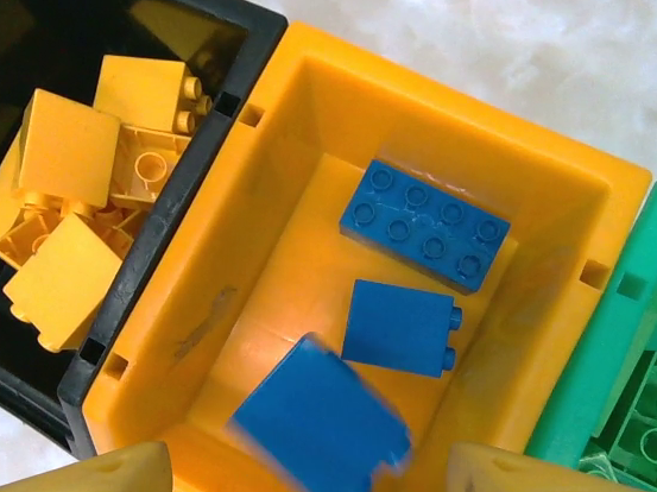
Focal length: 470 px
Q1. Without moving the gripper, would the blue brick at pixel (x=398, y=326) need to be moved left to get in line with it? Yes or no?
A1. Yes

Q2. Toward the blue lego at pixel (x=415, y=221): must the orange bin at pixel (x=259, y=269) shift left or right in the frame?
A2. Right

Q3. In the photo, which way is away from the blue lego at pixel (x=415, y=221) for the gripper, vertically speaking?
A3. Down

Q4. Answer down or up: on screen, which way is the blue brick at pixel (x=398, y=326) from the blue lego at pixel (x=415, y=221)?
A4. Down

